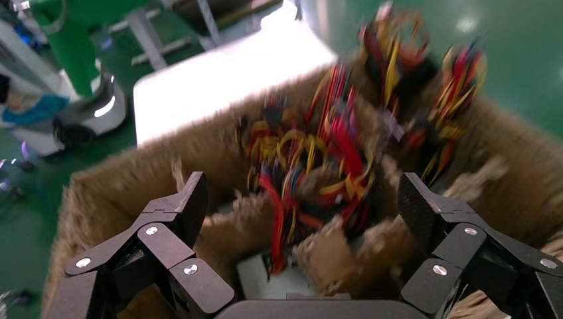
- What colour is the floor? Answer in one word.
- Green
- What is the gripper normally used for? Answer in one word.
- Grasping
- Along the viewing direction, how far away is the surface at (245, 72)?
- 32.6 in.
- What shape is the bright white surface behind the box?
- Roughly rectangular with rounded corners
- is the surface at (293, 42) behind the carton at (119, 175) depth-wise
- Yes.
- Range to the surface at (370, 29)?
- 13.1 in.
